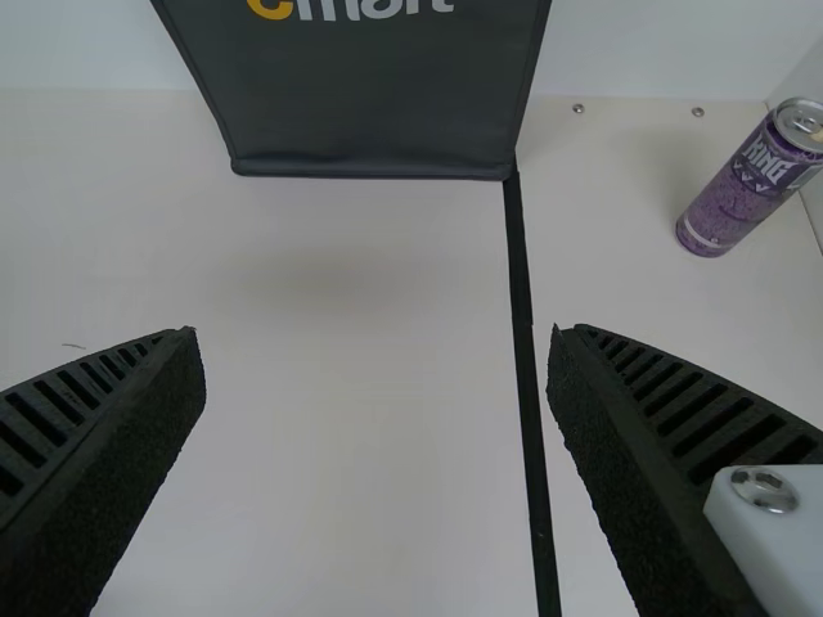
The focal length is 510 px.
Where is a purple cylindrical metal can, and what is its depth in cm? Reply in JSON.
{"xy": [778, 160], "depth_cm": 37.8}
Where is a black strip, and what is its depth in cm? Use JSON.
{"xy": [547, 585], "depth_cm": 37.9}
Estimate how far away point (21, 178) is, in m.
0.533
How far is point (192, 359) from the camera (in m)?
0.108
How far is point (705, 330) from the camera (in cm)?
46.9
